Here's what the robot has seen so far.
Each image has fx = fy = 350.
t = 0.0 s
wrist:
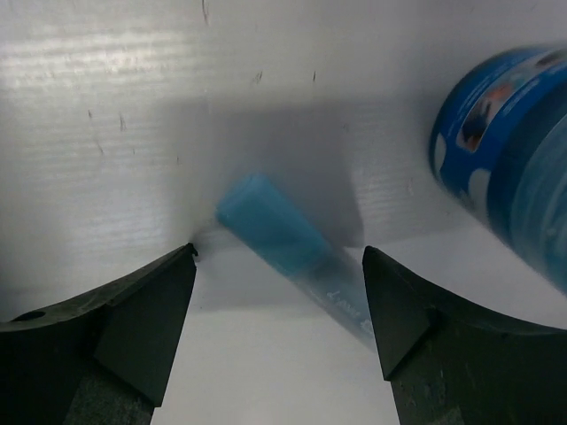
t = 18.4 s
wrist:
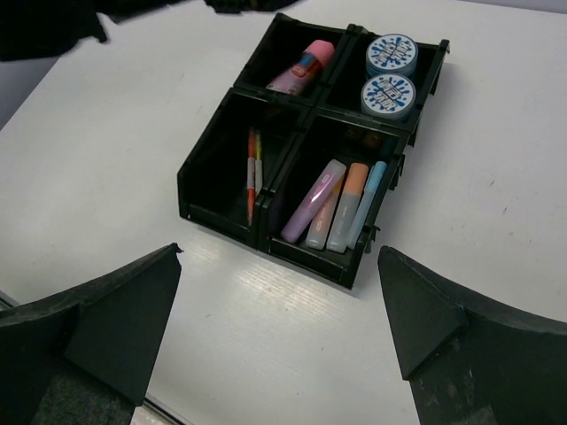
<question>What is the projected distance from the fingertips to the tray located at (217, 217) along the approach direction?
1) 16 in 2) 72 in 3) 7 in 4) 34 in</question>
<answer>3)</answer>
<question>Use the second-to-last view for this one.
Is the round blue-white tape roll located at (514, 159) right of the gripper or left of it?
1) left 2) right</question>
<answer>2)</answer>
